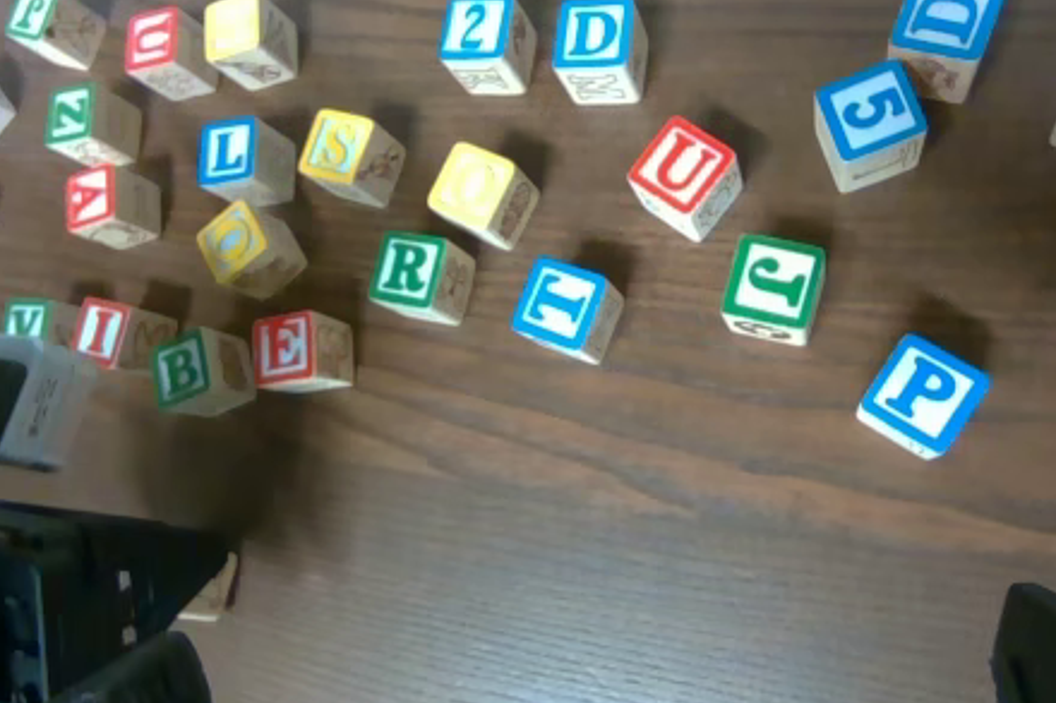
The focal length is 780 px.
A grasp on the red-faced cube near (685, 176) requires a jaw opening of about 3.7 centimeters.
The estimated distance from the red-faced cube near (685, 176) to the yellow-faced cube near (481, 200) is 8.1 centimeters.
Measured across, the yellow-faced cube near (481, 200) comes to 3.9 centimeters.
